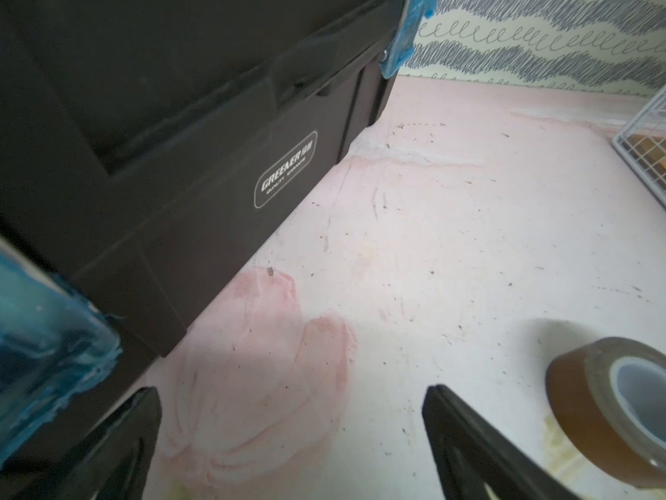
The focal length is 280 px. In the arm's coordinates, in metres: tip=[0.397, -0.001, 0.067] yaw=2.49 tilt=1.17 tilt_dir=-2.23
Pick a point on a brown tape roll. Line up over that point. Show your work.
Brown tape roll: at (620, 393)
Spot straight below the gripper: (290, 429)
Gap right in the picture: about 0.147 m
Gap up in the picture: about 0.010 m
Picture right, in the arm's axes = (cos(yaw), sin(yaw)) = (cos(2.49), sin(2.49)) = (-0.795, 0.606)
Picture up, in the arm's axes = (-sin(yaw), cos(yaw)) = (-0.606, -0.795)
Move = gap right * picture right + gap up * picture up = 0.147 * (-0.795, 0.606) + 0.010 * (-0.606, -0.795) = (-0.123, 0.081) m
Goal = tip + move = (0.397, -0.001) + (-0.123, 0.081) = (0.274, 0.080) m
Length of the move = sqrt((-0.123)^2 + 0.081^2) = 0.147 m
Lined up before moving (within 0.02 m)? 0.147 >= 0.02, so no
